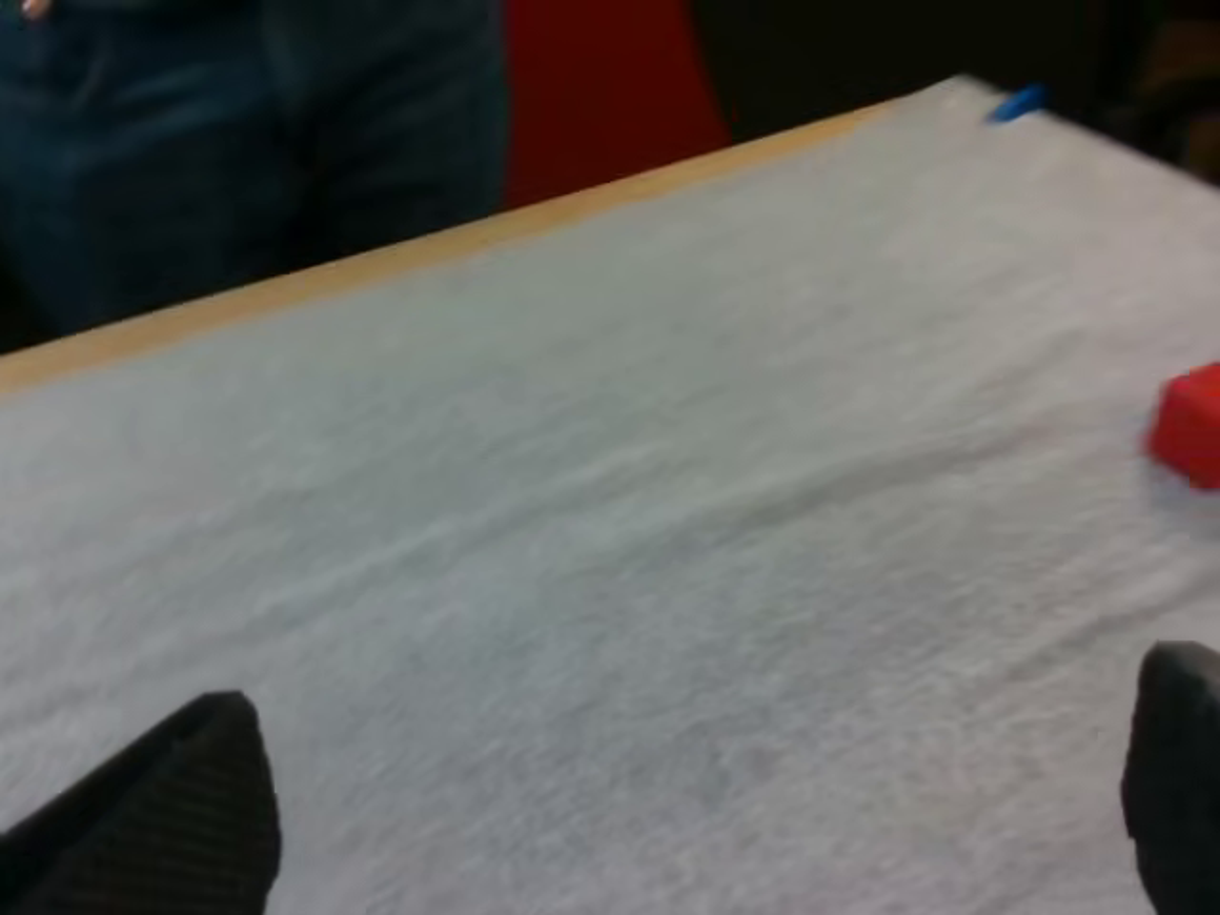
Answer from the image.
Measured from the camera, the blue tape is 0.874 m away.
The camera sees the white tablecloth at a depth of 0.515 m.
